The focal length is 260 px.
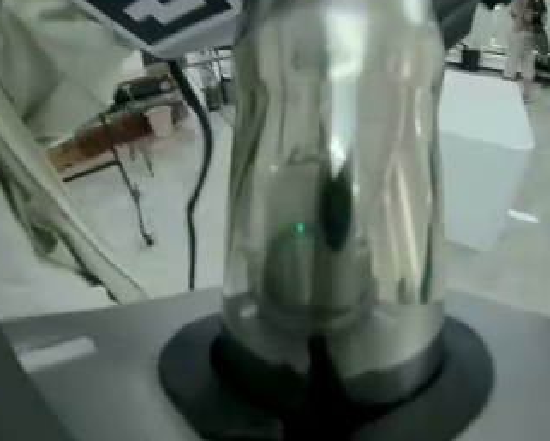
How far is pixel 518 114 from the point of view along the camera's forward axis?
841 mm

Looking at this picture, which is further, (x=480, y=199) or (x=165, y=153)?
(x=165, y=153)

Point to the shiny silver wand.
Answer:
[333, 115]

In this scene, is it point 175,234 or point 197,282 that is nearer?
point 197,282

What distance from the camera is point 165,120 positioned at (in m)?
2.505

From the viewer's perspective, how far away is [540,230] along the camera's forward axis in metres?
0.952

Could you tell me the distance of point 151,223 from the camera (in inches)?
60.10

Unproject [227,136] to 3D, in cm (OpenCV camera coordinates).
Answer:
(-46.3, -75.0, 233.3)

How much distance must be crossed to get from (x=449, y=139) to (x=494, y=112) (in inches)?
17.15

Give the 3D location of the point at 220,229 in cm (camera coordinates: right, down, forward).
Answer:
(-28.8, 4.9, 142.2)

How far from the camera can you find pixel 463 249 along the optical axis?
1.030 metres

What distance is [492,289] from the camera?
33.83 inches

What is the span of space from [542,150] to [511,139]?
153.5 centimetres

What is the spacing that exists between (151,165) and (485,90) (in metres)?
2.545

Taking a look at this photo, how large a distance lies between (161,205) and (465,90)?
204.7cm

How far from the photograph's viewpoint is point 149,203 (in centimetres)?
167.3

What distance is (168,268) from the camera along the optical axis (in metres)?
1.270

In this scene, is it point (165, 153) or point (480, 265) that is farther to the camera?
point (165, 153)
